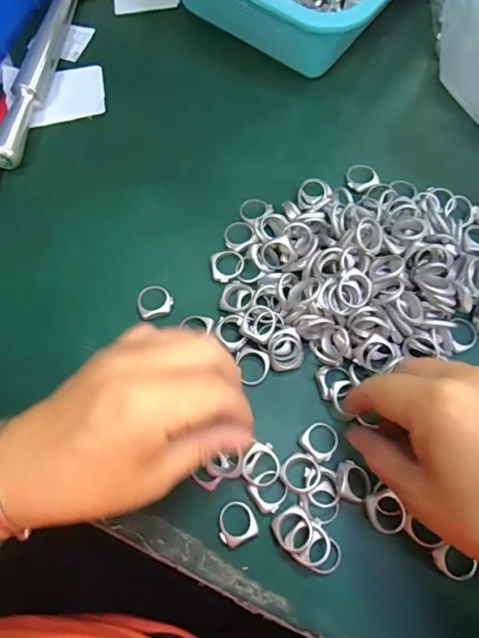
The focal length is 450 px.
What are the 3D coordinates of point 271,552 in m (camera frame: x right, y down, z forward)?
(0.018, 0.129, 0.249)

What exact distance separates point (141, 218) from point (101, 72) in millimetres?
142

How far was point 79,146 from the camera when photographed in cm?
34.5

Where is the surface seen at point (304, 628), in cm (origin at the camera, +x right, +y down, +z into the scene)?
(3.5, 16.5, 24.0)

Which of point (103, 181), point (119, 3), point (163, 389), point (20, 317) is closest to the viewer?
point (163, 389)

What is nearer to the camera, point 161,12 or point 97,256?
point 97,256

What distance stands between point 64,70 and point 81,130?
0.061m

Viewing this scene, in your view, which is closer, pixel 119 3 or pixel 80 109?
pixel 80 109

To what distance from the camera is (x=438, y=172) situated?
0.335 m

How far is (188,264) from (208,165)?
3.36 inches

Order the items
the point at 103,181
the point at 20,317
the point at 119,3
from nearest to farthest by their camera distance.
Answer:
the point at 20,317, the point at 103,181, the point at 119,3

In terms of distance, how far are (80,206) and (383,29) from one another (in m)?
0.294

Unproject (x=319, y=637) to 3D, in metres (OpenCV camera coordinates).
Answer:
(0.042, 0.169, 0.239)

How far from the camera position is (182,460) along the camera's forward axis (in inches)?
8.37

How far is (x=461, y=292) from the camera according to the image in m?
0.270

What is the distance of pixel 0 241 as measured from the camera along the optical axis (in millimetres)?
316

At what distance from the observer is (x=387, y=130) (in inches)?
13.66

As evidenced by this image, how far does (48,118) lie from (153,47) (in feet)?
0.363

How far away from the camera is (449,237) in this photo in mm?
292

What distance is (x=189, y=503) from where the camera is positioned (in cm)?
26.1

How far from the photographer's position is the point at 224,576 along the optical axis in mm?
247

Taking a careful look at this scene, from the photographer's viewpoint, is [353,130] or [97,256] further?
[353,130]

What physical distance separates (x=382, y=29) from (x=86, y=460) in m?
0.406
